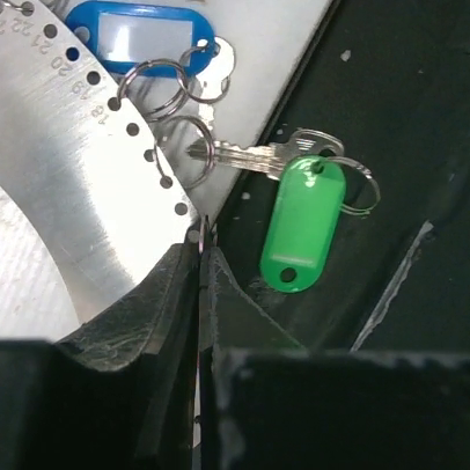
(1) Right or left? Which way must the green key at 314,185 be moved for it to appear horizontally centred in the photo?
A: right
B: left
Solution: B
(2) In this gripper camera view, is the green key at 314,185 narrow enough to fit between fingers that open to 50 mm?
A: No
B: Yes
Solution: B
